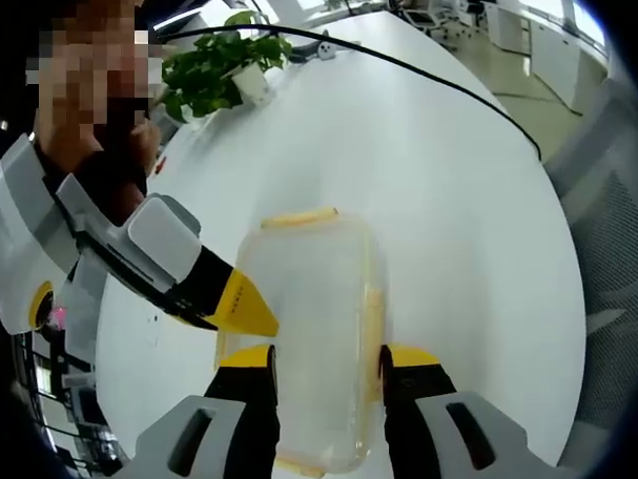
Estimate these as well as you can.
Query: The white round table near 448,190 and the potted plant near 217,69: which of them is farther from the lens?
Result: potted plant
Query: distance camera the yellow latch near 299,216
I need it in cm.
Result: 25.5
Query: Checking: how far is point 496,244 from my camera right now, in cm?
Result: 15.6
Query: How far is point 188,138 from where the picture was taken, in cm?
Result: 68.2
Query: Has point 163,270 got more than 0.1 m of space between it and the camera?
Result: no
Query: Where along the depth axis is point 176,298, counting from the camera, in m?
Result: 0.079
